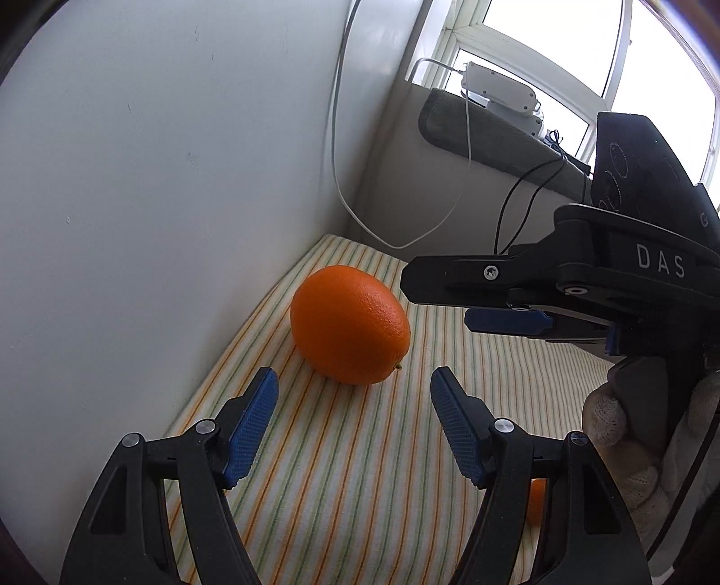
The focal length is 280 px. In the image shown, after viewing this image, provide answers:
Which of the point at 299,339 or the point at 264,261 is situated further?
the point at 264,261

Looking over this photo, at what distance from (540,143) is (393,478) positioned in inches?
16.77

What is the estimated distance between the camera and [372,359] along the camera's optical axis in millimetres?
144

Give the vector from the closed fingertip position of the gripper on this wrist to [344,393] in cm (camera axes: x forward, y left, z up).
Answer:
(3.1, 0.6, -2.3)

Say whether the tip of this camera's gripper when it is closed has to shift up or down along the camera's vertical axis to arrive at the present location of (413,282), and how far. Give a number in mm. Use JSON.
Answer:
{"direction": "up", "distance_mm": 41}

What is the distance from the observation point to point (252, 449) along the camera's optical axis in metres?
0.078

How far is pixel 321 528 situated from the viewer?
0.097 meters

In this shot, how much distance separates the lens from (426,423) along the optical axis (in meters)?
0.158

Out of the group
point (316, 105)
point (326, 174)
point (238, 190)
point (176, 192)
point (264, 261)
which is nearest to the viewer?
point (176, 192)

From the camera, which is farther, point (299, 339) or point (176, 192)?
point (299, 339)

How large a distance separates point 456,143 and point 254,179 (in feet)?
0.996

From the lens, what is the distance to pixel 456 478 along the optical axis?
0.133 metres

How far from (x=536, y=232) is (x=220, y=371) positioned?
417 millimetres

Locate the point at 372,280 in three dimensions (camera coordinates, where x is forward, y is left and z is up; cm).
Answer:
(15.9, -1.0, 1.1)

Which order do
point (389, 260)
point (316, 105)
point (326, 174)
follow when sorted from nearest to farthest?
1. point (316, 105)
2. point (326, 174)
3. point (389, 260)

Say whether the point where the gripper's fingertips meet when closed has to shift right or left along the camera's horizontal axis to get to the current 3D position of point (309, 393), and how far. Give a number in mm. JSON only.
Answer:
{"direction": "left", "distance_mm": 27}

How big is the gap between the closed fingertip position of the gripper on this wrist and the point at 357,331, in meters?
0.021

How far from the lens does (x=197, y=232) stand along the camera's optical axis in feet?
0.314

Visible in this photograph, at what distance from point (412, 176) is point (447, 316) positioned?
8.67 inches

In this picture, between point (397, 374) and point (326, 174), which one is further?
point (326, 174)

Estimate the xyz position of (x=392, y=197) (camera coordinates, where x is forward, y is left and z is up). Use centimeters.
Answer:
(38.3, -5.5, 14.8)

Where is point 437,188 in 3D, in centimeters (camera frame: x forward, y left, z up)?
(35.3, -11.6, 15.5)

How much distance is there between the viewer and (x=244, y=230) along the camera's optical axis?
5.25 inches

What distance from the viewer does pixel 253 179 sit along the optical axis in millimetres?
119

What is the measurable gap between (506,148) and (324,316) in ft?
1.134

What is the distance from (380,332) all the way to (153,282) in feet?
0.359

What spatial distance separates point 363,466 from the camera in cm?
13.0
